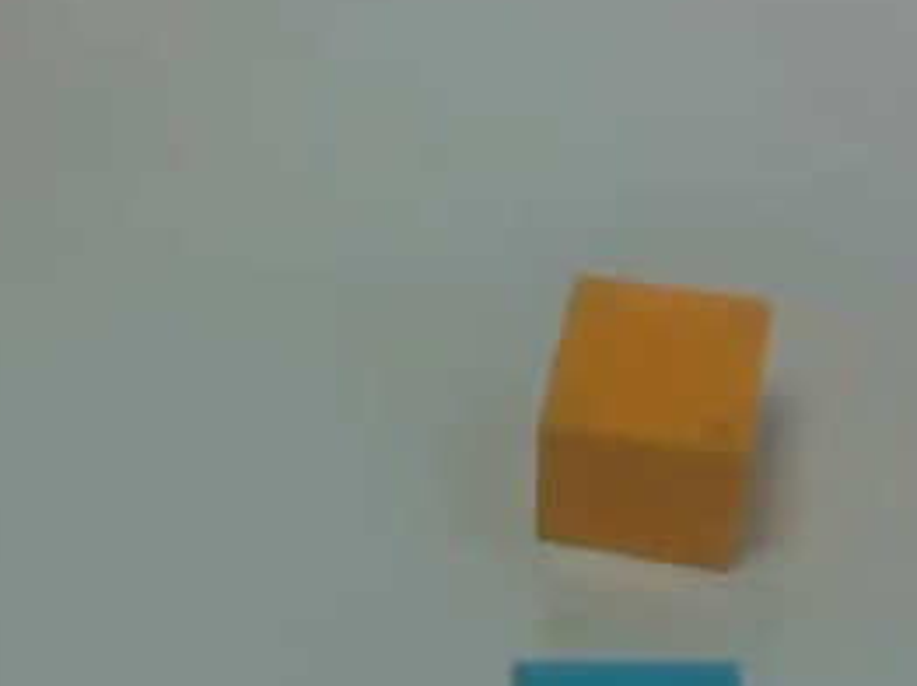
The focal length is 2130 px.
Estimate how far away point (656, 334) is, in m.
0.426
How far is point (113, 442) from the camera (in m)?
0.466
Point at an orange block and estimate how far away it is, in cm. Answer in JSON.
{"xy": [652, 414], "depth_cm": 41.3}
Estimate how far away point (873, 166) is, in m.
0.507
